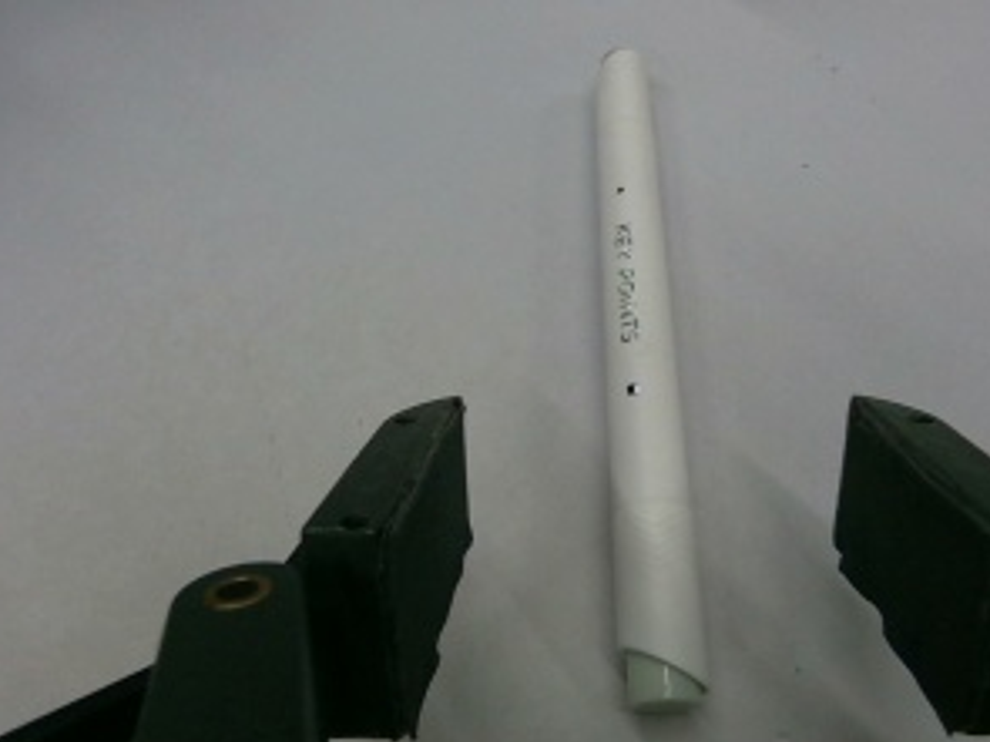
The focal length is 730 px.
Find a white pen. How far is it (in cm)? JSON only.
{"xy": [656, 552], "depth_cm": 10.6}
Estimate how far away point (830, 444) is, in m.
0.127
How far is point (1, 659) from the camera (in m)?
0.111
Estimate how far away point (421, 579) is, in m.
0.074
